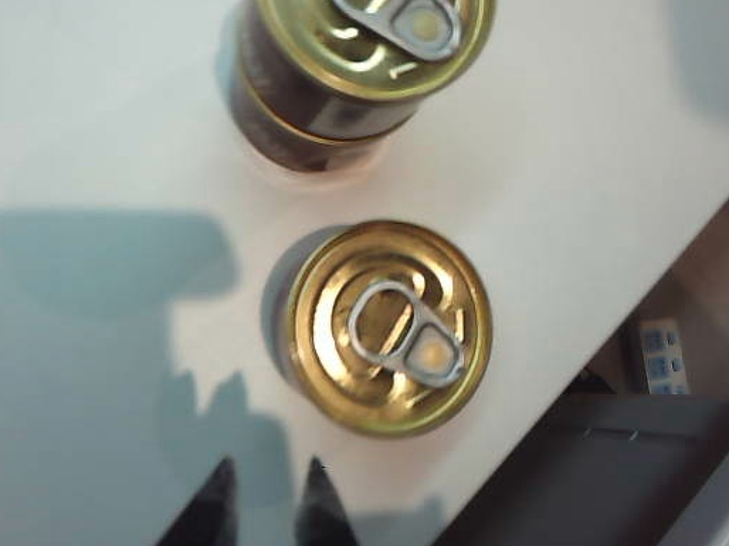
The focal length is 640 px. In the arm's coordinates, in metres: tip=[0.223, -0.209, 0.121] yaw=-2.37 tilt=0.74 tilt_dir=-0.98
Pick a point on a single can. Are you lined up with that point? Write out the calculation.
Single can: pixel (392, 328)
Spot straight below the gripper: (247, 425)
Gap right in the picture: about 0.034 m
Gap up in the picture: about 0.027 m
Picture right, in the arm's axes = (cos(yaw), sin(yaw)) = (cos(-2.37), sin(-2.37)) = (-0.717, -0.697)
Picture up, in the arm's axes = (-sin(yaw), cos(yaw)) = (0.697, -0.717)
Move = gap right * picture right + gap up * picture up = 0.034 * (-0.717, -0.697) + 0.027 * (0.697, -0.717) = (-0.006, -0.043) m
Target = tip + move = (0.223, -0.209) + (-0.006, -0.043) = (0.217, -0.252) m
Length of the move = sqrt((-0.006)^2 + (-0.043)^2) = 0.043 m
Lined up (within 0.02 m)? 0.043 >= 0.02, so no
